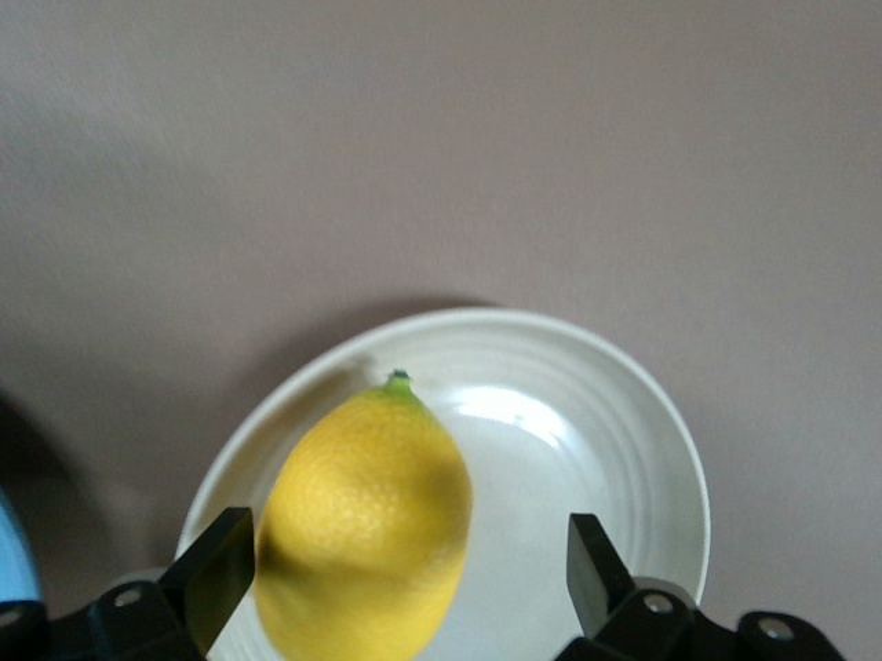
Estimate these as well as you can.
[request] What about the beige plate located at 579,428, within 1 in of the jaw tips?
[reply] No
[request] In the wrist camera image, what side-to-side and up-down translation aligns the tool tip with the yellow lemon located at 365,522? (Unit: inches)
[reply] 0.4 in to the left and 0.7 in up
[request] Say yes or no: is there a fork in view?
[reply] No, no fork is visible.
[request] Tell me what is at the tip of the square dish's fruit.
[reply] The dish is round; the fruit has a green stem end.
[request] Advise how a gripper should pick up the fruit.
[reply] Grasp its sides gently, without squeezing hard.
